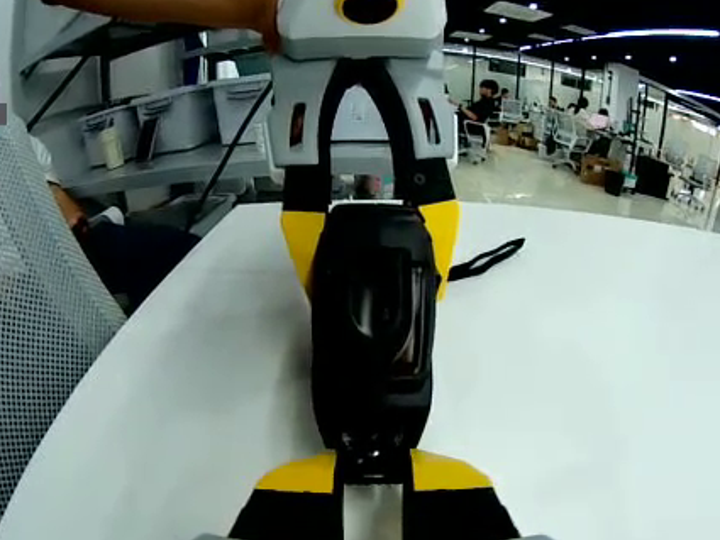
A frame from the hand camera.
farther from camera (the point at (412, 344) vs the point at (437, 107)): the point at (437, 107)
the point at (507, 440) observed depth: 13.7 cm
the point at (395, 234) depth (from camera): 12.5 cm
